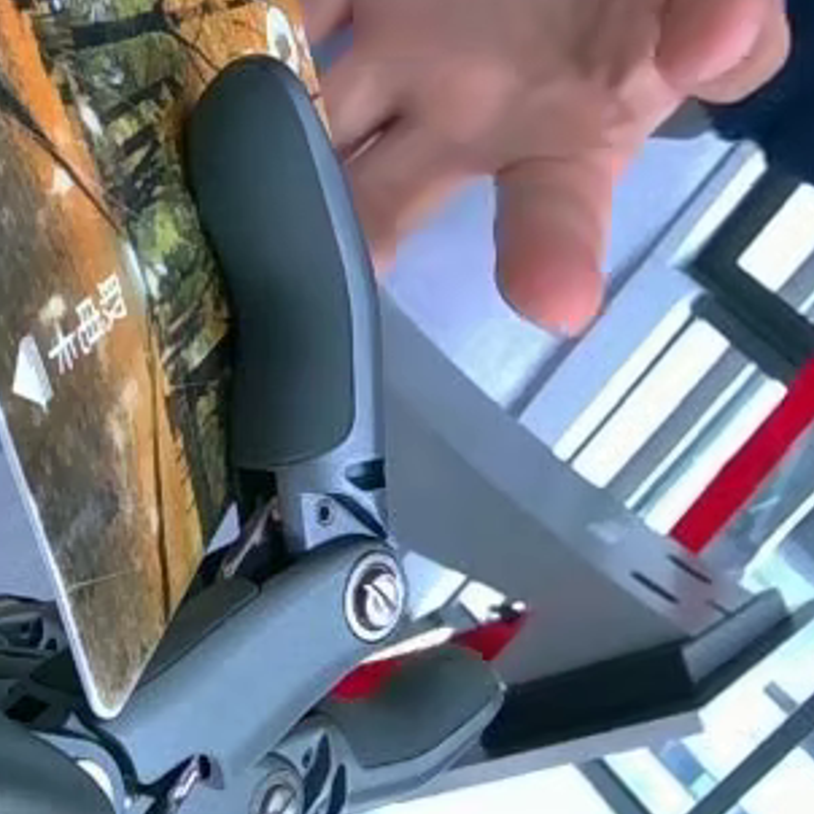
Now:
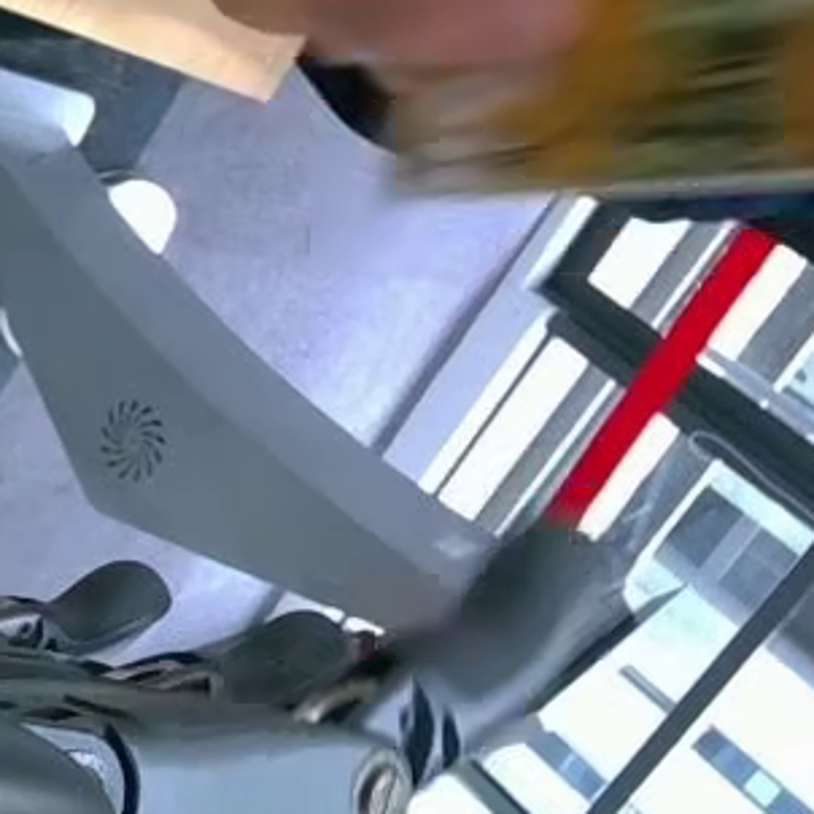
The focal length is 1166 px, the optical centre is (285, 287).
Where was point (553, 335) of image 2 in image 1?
[697, 317]
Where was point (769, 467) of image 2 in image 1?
out of view
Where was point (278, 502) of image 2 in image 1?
[427, 470]
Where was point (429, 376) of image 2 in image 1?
[557, 347]
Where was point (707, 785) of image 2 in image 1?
out of view
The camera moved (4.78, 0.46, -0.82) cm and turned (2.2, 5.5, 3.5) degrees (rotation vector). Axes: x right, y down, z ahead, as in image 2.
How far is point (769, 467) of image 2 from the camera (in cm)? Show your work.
Same point in image 1: out of view, so can't triangulate
Depth by eye ≈ 307.1 cm
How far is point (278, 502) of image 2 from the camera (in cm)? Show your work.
Same point in image 1: (427, 470)
Lens distortion: small
Corrected for the turn = (427, 470) rotated by (-2.2, -5.5, -3.5) degrees = (327, 509)
Disparity in x = 327 - 278 = 49 px
Pixels from centre = 327 - 285 = 42 px
Depth = (focal length · move right - pixels from centre · move ahead) / disparity = (1166 · 4.78 - 42 · (-0.82)) / 49 = (5573.48 - (-34.44)) / 49 = 5607.92 / 49 = 114.4 cm
